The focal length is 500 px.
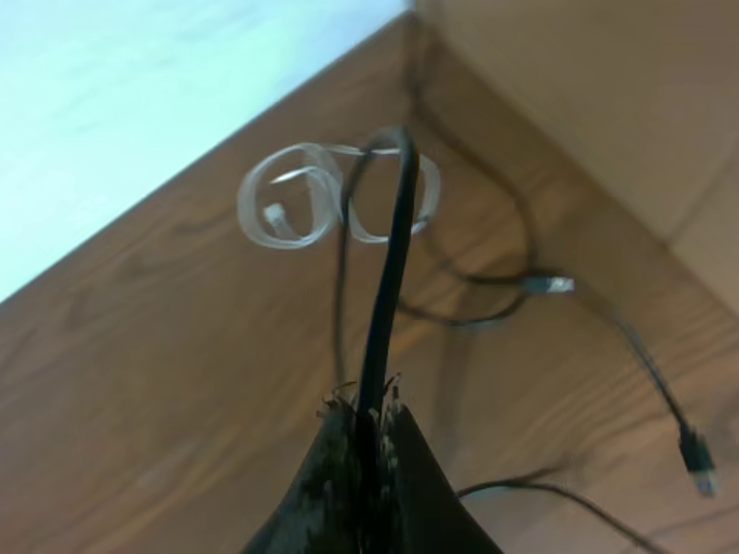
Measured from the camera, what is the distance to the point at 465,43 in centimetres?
55.2

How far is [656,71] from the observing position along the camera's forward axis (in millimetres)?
336

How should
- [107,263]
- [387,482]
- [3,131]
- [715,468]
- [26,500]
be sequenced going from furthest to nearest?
[107,263] > [26,500] > [3,131] > [715,468] > [387,482]

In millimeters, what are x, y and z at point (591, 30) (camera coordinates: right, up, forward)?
(163, 181, 365)

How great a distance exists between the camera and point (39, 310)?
1.999ft

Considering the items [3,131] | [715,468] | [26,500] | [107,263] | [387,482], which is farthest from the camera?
[107,263]

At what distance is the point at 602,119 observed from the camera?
0.42 metres

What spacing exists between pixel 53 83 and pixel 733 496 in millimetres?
677

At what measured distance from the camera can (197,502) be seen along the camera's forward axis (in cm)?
47.8

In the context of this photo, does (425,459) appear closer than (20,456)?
Yes

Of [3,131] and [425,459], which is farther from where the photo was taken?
[3,131]

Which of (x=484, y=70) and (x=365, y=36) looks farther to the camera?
(x=365, y=36)

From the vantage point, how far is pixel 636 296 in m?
0.44

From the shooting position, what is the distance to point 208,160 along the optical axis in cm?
62.1

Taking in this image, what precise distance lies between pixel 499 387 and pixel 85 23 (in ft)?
1.62

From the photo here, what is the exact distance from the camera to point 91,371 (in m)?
0.56

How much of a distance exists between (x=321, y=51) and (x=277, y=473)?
0.48 metres

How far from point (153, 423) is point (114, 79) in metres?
0.35

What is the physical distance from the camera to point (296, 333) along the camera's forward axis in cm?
51.3

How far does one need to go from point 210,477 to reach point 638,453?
38.4 centimetres

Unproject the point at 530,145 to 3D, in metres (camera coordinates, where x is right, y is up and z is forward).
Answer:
(0.166, 0.136, 0.517)

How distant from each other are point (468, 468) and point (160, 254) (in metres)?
0.42

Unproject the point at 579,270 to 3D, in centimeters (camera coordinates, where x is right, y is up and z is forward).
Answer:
(19.4, 0.6, 46.2)
